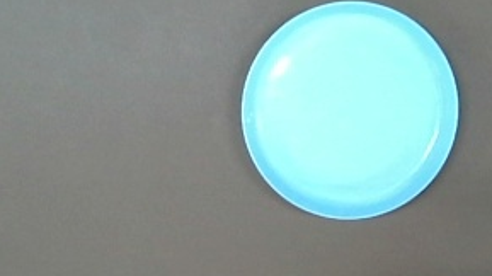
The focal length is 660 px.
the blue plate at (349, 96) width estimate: 18.5 cm.
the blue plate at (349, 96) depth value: 57.6 cm.
